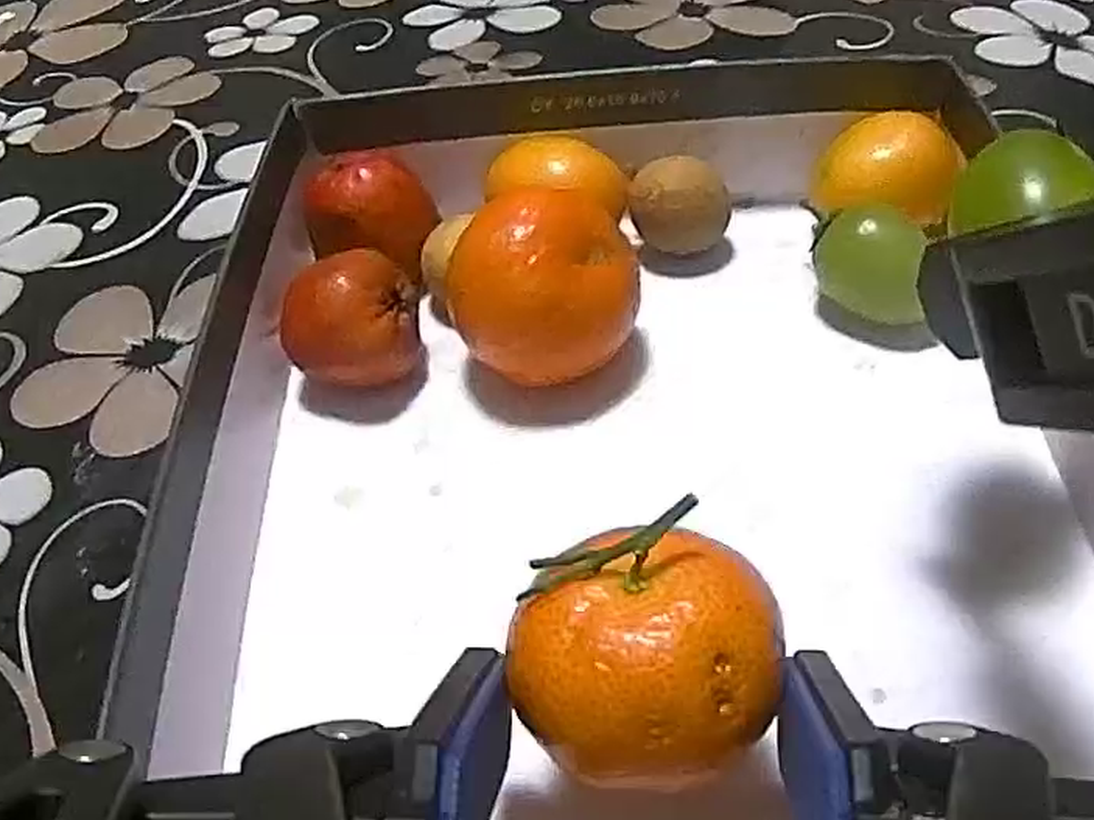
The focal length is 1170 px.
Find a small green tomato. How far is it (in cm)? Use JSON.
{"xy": [869, 265], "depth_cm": 25.9}
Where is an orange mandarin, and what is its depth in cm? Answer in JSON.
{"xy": [646, 662], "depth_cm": 13.7}
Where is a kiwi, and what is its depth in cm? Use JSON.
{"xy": [677, 206], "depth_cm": 27.8}
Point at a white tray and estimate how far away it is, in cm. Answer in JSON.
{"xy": [184, 490], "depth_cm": 19.4}
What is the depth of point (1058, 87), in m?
0.36
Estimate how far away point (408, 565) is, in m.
0.22
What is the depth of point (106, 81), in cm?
39.2
